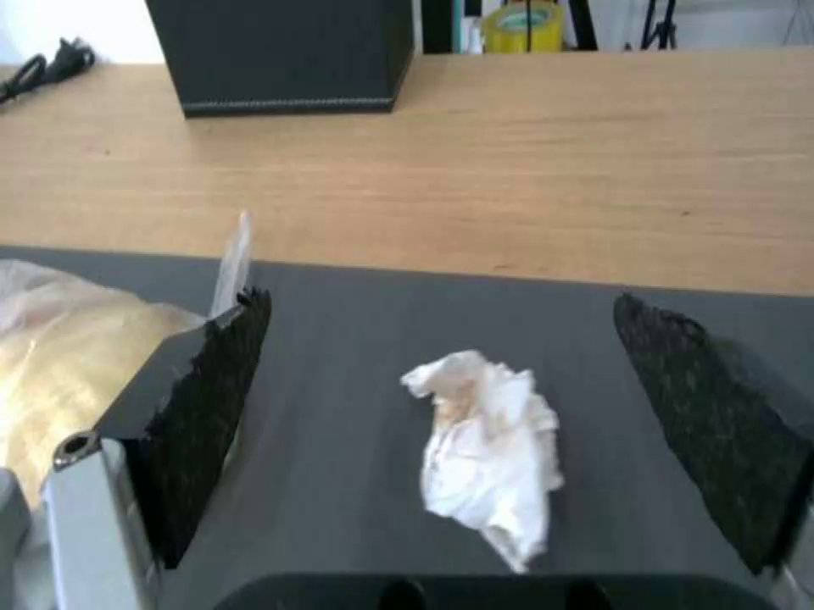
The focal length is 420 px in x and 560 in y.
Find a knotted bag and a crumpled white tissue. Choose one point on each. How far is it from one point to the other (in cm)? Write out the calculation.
Knotted bag: pixel (68, 365), depth ≈ 13.5 cm
Crumpled white tissue: pixel (493, 450), depth ≈ 13.1 cm
Gap in the image plane ≈ 14.0 cm
Depth gap = 13.5 - 13.1 = 0.4 cm
Distance = sqrt(gap in the image plane^2 + depth gap^2) = sqrt(14.0^2 + 0.4^2) = 14.0 cm
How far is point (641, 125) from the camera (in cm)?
31.4
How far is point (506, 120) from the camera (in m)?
0.334
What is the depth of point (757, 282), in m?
0.209
